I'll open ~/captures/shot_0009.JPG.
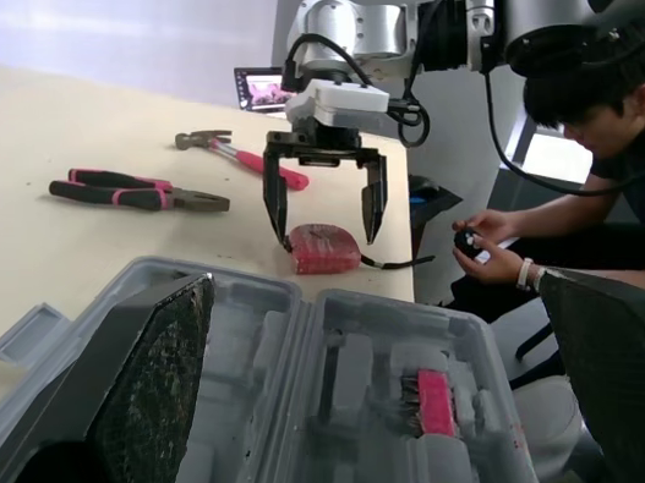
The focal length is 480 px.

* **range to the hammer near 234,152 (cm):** 54.4
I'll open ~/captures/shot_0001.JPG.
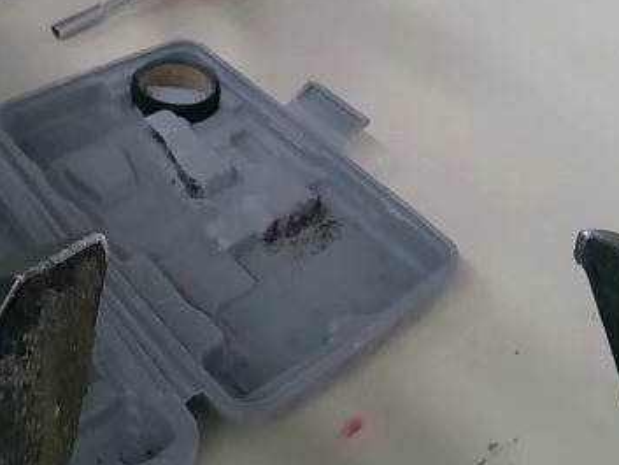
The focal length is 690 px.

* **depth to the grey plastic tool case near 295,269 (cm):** 27.6
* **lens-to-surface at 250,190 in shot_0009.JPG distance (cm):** 47.5
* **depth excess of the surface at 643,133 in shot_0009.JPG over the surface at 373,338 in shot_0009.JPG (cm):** 52.6
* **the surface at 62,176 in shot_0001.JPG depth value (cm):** 30.1
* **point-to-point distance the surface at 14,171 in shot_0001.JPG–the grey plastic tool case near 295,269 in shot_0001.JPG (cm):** 13.1
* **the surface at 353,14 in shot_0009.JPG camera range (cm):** 36.5
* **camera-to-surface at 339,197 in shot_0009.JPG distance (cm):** 49.5
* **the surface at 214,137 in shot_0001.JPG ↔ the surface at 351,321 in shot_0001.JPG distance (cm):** 12.1
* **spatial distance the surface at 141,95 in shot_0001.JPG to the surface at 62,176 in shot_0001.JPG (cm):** 5.9
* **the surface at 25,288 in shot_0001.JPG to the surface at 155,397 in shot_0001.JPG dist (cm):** 16.4
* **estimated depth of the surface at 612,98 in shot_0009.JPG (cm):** 76.5
